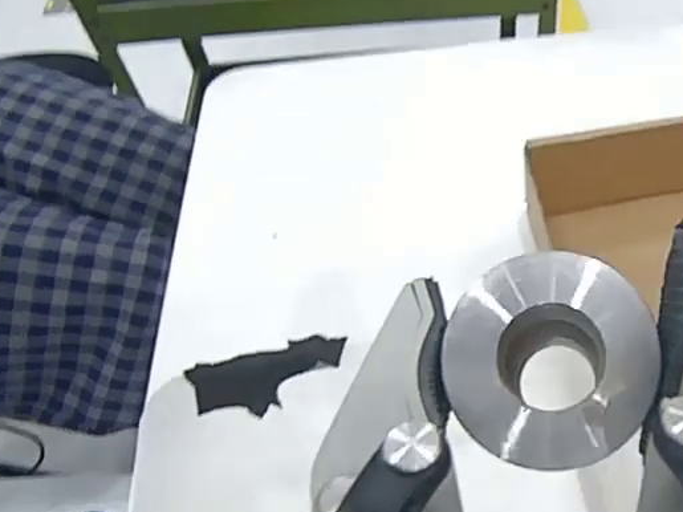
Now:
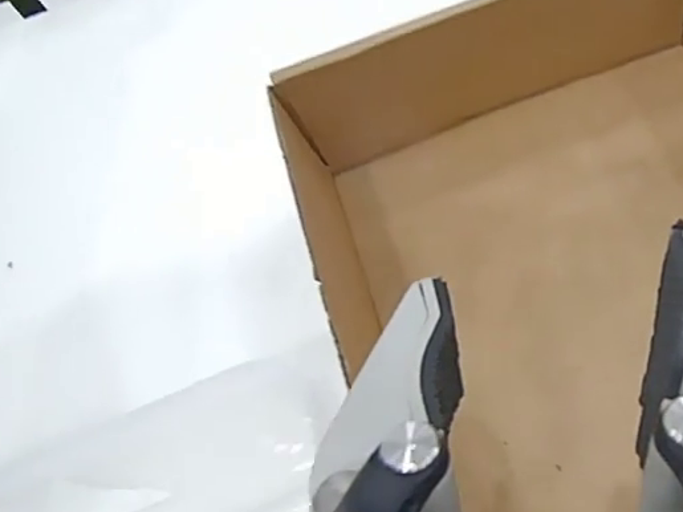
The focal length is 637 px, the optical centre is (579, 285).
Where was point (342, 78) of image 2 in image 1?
[568, 155]
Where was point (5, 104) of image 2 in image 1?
[270, 121]
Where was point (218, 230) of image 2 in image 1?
[437, 243]
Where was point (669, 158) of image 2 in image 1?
out of view
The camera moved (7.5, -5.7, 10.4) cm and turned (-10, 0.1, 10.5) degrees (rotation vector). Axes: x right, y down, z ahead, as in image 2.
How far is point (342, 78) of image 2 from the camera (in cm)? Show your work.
In image 1: (568, 155)
Lens distortion: small
With the camera's turn undone = (568, 155) rotated by (10, -0.1, -10.5) degrees = (531, 39)
Parallax in x = 531 - 342 = 189 px
Pixels from centre = 531 - 579 = -48 px
Depth = (focal length * move right - pixels from centre * move ahead) / parallax = (637 * 7.5 - (-48) * 10.4) / 189 = (4777.5 - (-499.2)) / 189 = 5276.7 / 189 = 27.9 cm
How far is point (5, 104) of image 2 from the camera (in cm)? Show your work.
In image 1: (270, 121)
Lens distortion: too large to triangulate
Depth by eye: about 36.8 cm
